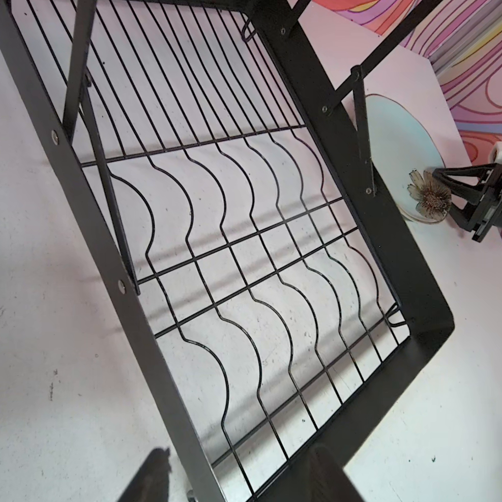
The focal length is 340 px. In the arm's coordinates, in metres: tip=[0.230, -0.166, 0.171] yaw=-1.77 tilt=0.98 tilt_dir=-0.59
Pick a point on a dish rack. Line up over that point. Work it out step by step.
Dish rack: at (282, 308)
Going straight down, the gripper lands at: (112, 450)
Gap right in the image: about 0.132 m
Gap up in the image: about 0.106 m
Image right, in the arm's axes = (cos(yaw), sin(yaw)) = (cos(-1.77), sin(-1.77)) = (-0.198, -0.980)
Image up, in the arm's axes = (-sin(yaw), cos(yaw)) = (0.980, -0.198)
Move = gap right * image right + gap up * image up = 0.132 * (-0.198, -0.980) + 0.106 * (0.980, -0.198) = (0.078, -0.150) m
New position = tip + move = (0.230, -0.166) + (0.078, -0.150) = (0.308, -0.316) m
Length of the move = sqrt(0.078^2 + (-0.150)^2) = 0.169 m
Lined up before moving (within 0.02 m)? 0.169 >= 0.02, so no
